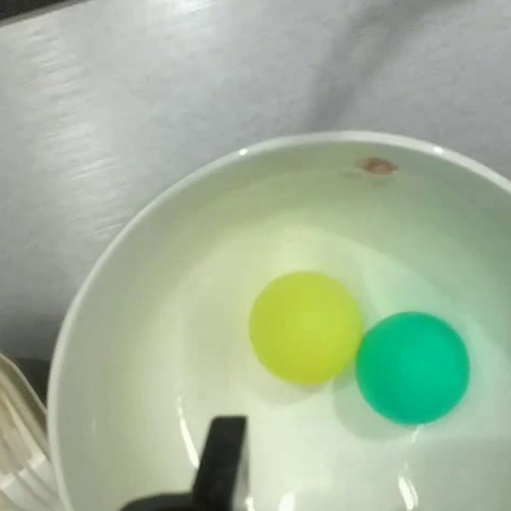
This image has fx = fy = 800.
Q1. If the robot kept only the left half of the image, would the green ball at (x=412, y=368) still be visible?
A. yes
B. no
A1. B

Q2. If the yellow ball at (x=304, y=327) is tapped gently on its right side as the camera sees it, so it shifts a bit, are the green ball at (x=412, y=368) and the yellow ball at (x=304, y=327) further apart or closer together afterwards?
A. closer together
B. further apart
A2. B

